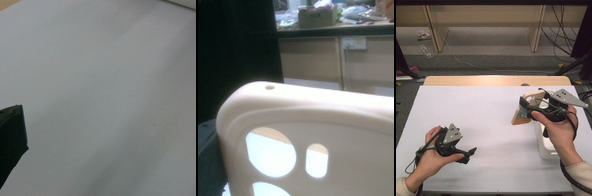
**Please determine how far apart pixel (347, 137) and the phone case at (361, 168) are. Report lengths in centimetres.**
1 cm

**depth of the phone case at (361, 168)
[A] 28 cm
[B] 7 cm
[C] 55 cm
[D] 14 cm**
B

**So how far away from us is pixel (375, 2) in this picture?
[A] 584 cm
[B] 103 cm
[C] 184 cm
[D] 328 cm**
C

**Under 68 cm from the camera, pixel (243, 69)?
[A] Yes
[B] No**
B

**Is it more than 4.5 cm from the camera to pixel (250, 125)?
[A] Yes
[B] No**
A

